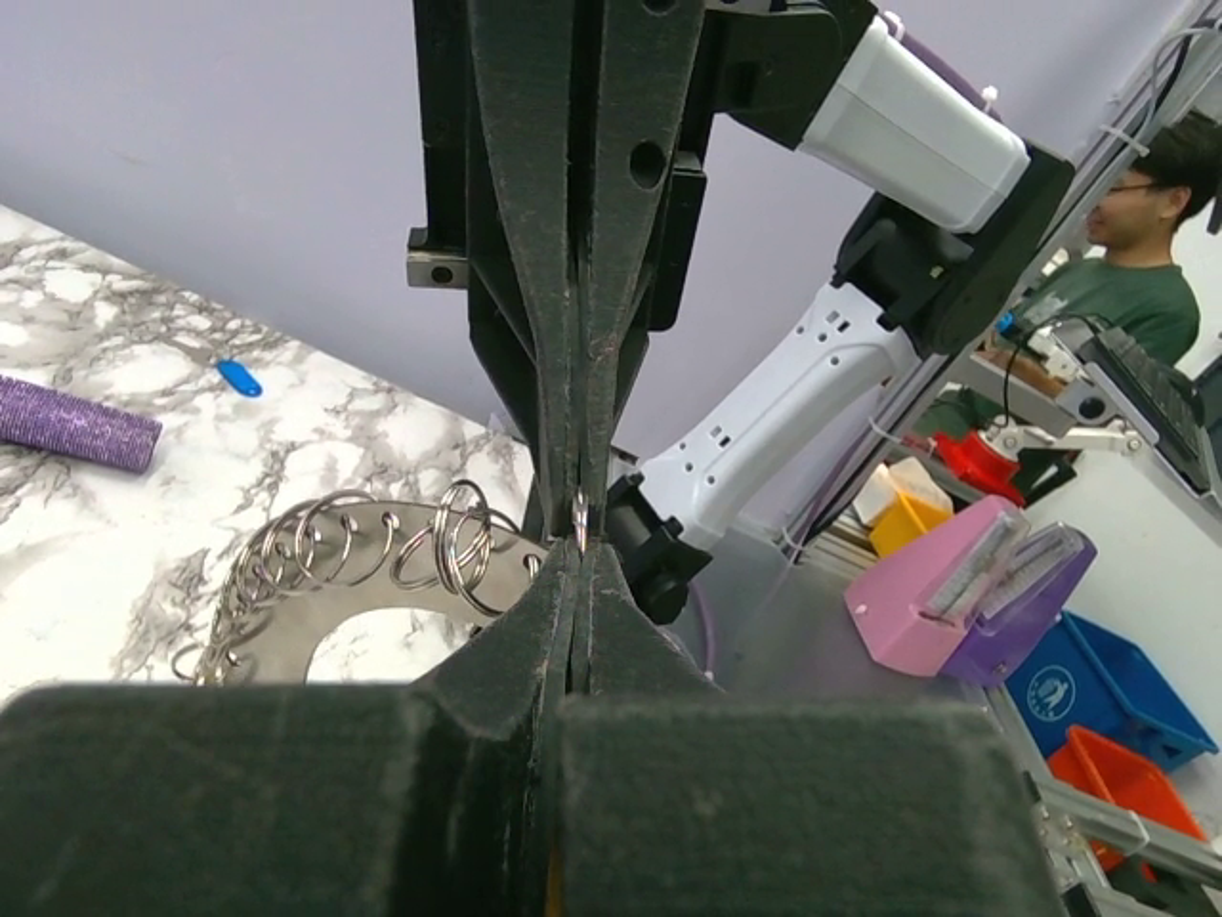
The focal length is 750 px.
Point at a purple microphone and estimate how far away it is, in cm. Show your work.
Location: (41, 419)
Opposite edges: (67, 456), (81, 400)
Size in the image = sqrt((81 - 67)**2 + (456 - 400)**2) = 58 px
Real size ~ 3.8 cm
Depth = focal length * real size / size in the image = 750 * 3.8 / 58 = 49.1 cm
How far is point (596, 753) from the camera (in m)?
0.032
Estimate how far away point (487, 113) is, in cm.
15.0
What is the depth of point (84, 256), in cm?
67.1
